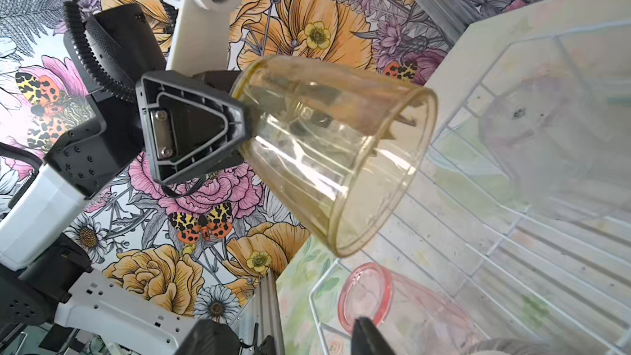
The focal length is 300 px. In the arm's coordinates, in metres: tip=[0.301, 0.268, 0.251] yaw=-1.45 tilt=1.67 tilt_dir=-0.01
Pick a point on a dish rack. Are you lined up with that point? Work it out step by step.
Dish rack: at (606, 287)
Where the gripper would land, going straight down: below the picture
Gap right in the picture ~ 0.096 m
Gap up in the picture ~ 0.113 m
Picture right, in the arm's axes = (cos(yaw), sin(yaw)) = (cos(-1.45), sin(-1.45)) = (0.121, -0.993)
Picture up, in the arm's axes = (-sin(yaw), cos(yaw)) = (0.993, 0.121)
Move = gap right * picture right + gap up * picture up = 0.096 * (0.121, -0.993) + 0.113 * (0.993, 0.121) = (0.124, -0.082) m
New position = tip + move = (0.301, 0.268) + (0.124, -0.082) = (0.425, 0.186) m
Length of the move = sqrt(0.124**2 + (-0.082)**2) = 0.149 m
Lined up (within 0.02 m)? 0.149 >= 0.02, so no
